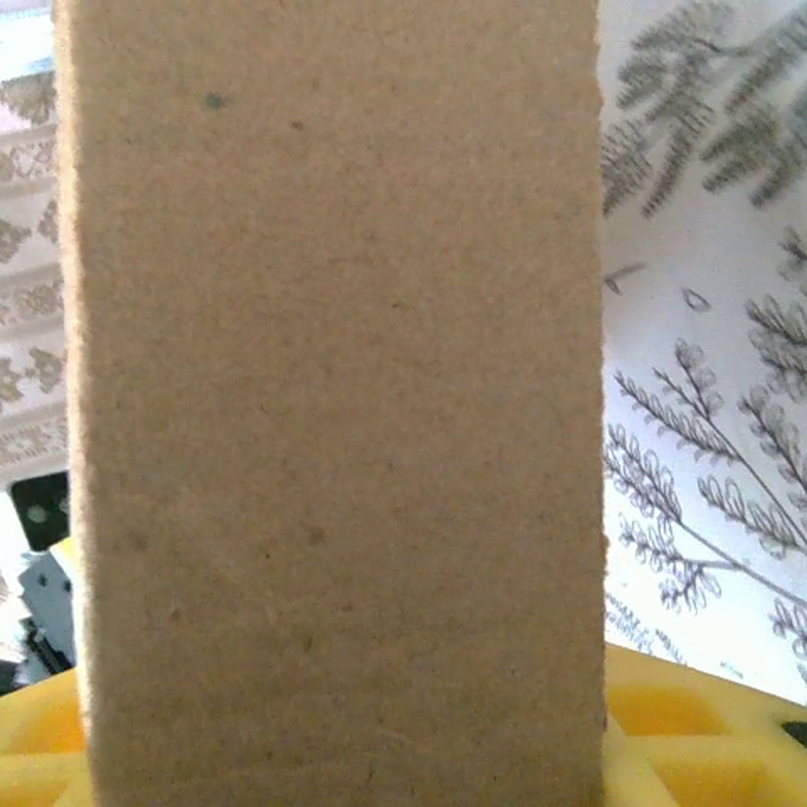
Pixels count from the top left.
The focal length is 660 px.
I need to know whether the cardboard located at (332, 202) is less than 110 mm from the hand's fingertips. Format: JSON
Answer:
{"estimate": true}
